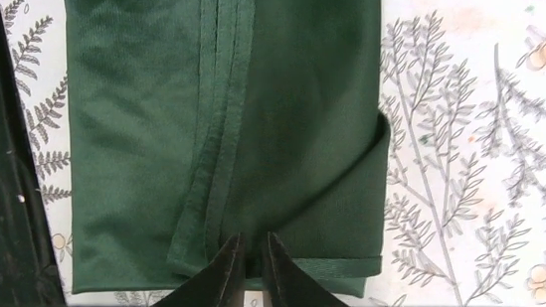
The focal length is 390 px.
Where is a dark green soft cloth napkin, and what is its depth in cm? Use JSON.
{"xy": [227, 118], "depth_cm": 19.4}
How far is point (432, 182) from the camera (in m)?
0.190
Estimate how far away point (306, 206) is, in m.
0.185
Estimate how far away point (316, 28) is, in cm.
18.6
